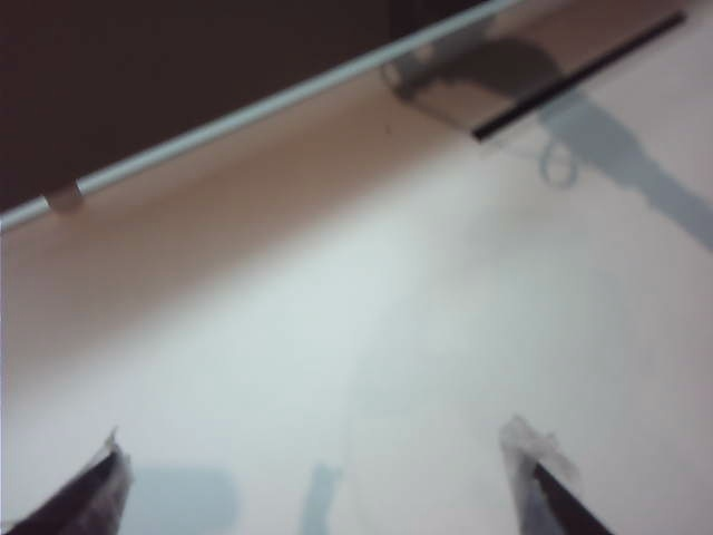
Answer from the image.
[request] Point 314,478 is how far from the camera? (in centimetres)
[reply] Its depth is about 29.4 cm.
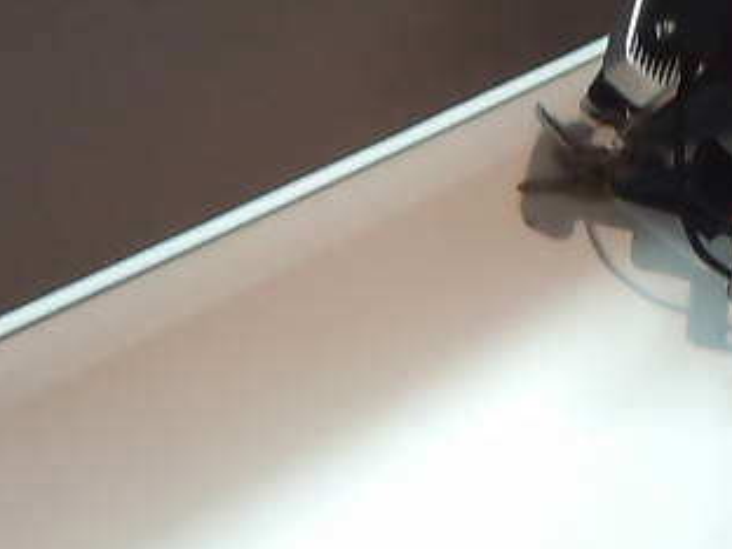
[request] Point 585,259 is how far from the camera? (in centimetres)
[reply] Its depth is about 47.6 cm.
